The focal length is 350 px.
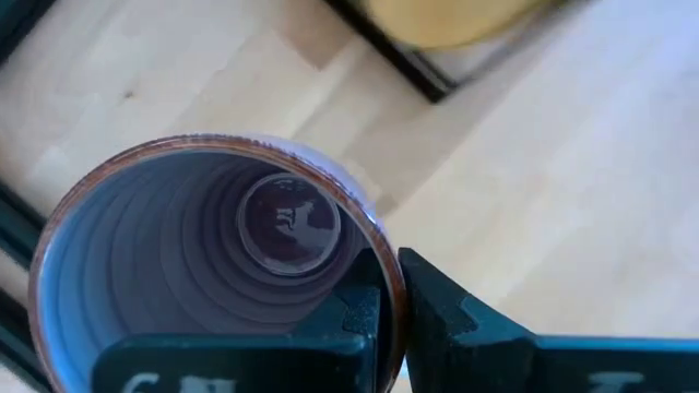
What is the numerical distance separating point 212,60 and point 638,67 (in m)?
0.268

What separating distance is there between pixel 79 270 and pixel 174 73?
16.3 cm

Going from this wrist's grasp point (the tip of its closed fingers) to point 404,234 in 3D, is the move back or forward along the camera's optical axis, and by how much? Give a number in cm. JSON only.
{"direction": "forward", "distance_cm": 11.9}

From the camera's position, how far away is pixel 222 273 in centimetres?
13.0

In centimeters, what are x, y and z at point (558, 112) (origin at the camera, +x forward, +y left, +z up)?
(22.4, -13.1, 5.6)

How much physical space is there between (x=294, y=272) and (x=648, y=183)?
236 millimetres

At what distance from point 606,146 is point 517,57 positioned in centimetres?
8.2

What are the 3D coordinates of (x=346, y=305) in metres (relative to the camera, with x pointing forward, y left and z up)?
(0.069, 0.001, -0.021)

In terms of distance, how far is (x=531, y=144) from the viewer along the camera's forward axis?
225 millimetres

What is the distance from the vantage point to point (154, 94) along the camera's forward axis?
22.0 cm

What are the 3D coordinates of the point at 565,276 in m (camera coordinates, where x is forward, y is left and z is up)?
(0.232, -0.141, -0.051)

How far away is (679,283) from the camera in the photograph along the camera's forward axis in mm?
234

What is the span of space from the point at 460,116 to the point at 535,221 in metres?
0.084

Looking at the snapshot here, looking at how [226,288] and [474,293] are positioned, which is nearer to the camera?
[226,288]

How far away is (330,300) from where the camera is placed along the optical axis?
71 millimetres

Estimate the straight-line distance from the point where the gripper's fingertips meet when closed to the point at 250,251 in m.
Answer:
0.058

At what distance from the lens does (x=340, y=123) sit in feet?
0.731

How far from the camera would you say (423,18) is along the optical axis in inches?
8.58

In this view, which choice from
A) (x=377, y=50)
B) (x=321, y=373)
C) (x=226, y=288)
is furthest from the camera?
(x=377, y=50)

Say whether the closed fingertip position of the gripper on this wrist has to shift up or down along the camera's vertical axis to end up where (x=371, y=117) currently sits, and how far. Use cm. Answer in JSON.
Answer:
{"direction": "up", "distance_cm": 7.1}

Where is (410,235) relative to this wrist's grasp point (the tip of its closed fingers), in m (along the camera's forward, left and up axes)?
(0.119, -0.027, -0.004)

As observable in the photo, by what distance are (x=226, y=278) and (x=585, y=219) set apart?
223mm

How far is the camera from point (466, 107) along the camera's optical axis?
22.3 centimetres

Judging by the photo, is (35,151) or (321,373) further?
(35,151)

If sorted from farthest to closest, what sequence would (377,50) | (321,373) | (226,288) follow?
(377,50) → (226,288) → (321,373)

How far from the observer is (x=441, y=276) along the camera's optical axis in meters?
0.084

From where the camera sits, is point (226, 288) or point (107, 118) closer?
point (226, 288)
